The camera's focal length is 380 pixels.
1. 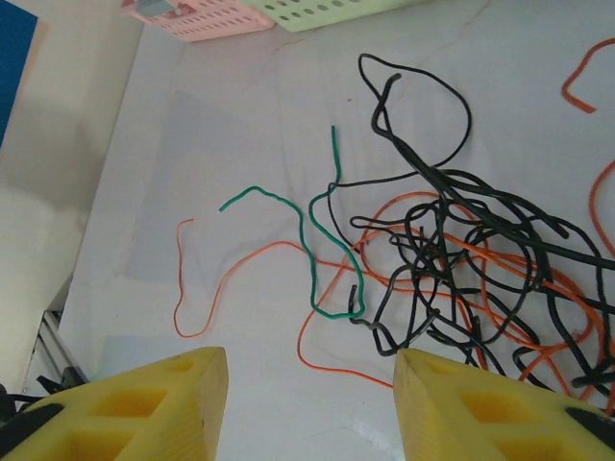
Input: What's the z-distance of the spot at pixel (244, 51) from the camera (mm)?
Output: Roughly 385 millimetres.
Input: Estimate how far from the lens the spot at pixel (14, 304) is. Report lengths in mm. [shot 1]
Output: Roughly 659 millimetres.
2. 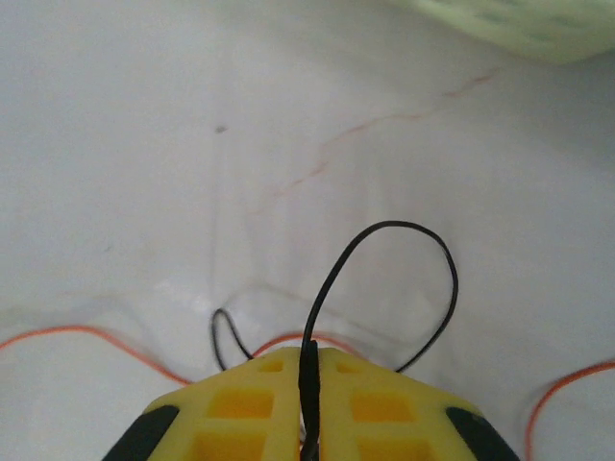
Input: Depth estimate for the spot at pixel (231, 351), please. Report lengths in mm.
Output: Roughly 168 millimetres.
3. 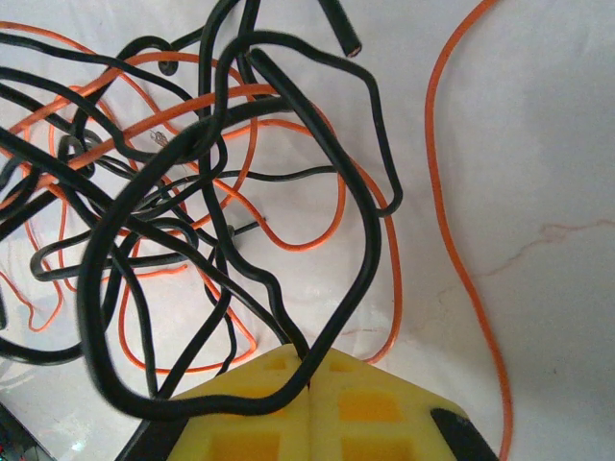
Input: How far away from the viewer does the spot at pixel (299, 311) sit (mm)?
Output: Roughly 121 millimetres.
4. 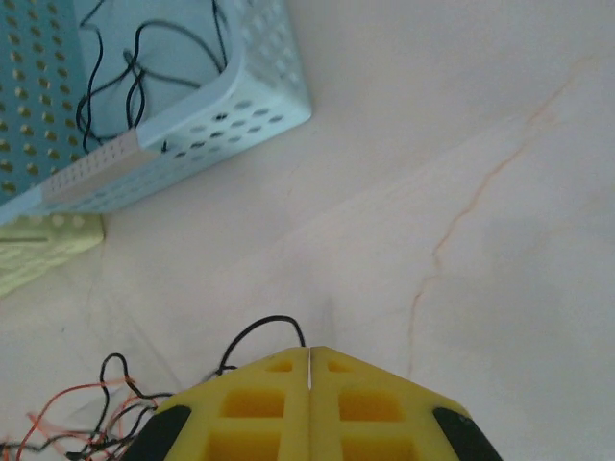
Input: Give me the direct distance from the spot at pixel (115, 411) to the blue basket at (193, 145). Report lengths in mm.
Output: Roughly 230 millimetres.
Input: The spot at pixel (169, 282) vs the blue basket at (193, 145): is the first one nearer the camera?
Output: No.
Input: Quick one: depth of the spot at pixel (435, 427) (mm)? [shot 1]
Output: Roughly 66 millimetres.
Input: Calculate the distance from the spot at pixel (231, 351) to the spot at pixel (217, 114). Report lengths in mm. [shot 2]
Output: Roughly 102 millimetres.
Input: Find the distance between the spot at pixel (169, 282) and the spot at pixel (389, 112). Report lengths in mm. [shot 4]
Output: Roughly 190 millimetres.
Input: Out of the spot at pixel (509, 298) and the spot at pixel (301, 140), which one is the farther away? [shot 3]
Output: The spot at pixel (301, 140).
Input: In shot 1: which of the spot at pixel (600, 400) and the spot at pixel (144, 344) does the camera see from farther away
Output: The spot at pixel (144, 344).
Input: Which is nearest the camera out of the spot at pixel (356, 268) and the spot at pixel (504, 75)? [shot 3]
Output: The spot at pixel (504, 75).
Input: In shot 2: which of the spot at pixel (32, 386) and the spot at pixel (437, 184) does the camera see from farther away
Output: The spot at pixel (32, 386).
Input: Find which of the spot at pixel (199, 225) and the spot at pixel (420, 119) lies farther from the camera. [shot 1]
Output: The spot at pixel (199, 225).
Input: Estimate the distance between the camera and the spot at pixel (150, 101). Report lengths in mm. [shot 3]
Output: Roughly 138 millimetres.
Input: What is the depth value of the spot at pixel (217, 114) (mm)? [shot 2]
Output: Roughly 146 millimetres.
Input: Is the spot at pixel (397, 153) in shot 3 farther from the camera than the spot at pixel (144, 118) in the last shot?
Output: No.
